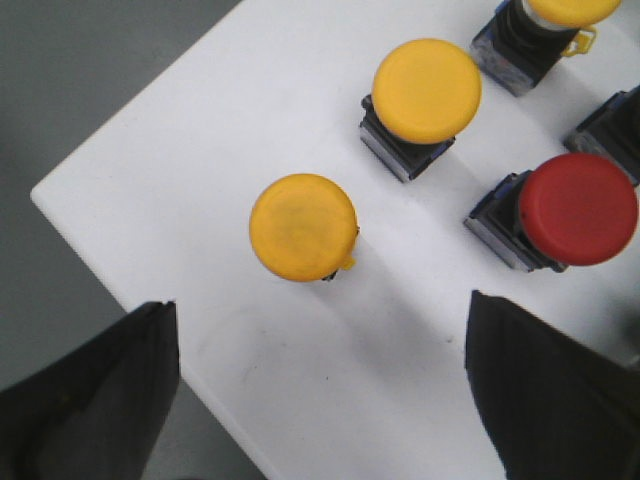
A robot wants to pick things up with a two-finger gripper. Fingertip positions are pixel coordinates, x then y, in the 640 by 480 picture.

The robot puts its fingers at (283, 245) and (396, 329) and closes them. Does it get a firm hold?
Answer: No

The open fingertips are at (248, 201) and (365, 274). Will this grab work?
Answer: Yes

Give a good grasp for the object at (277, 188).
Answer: [[250, 283], [364, 184]]

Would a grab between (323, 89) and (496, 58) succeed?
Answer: Yes

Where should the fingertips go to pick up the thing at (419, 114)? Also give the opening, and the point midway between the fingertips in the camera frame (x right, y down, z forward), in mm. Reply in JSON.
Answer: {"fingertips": [[346, 89], [486, 143]], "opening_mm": 61, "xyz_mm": [39, -42, 202]}

